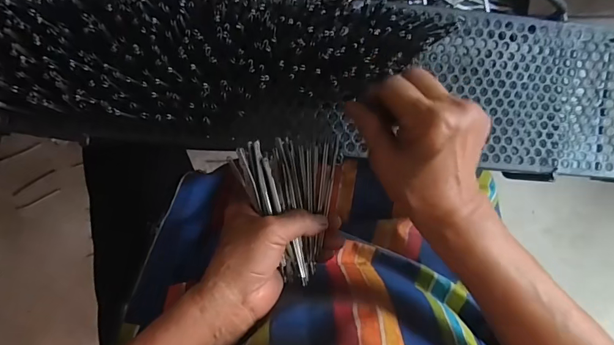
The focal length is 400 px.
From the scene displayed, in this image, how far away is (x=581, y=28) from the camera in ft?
1.328

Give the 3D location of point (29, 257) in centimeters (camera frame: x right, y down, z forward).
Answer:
(-64.0, 19.6, 89.3)

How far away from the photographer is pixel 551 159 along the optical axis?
1.330 feet

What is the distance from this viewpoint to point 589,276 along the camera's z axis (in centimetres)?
111.0

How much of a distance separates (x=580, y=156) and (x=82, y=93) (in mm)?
454

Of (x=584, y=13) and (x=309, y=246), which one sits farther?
(x=584, y=13)

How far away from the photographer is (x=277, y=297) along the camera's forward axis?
328mm

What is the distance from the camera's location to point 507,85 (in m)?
0.399

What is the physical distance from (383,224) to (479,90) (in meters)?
0.172

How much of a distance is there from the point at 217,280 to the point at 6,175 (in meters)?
0.835

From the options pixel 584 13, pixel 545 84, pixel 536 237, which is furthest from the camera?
pixel 536 237

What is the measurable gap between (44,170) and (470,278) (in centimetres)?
90.9

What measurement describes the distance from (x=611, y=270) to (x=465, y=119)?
3.780 feet

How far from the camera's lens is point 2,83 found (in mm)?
293

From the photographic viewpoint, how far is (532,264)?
30.0 centimetres

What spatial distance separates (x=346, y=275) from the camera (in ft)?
1.259

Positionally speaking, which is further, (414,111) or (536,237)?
(536,237)

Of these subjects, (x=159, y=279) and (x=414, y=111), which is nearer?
(x=414, y=111)

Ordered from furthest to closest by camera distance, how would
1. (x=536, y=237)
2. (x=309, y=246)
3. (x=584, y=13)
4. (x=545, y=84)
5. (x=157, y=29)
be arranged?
(x=536, y=237), (x=584, y=13), (x=545, y=84), (x=309, y=246), (x=157, y=29)

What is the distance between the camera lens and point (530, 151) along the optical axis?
404 mm

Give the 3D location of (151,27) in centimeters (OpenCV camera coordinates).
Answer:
(-11.9, -11.1, 30.4)

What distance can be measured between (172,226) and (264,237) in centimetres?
18.6

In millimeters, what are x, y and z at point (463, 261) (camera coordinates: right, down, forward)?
(111, 64, 294)
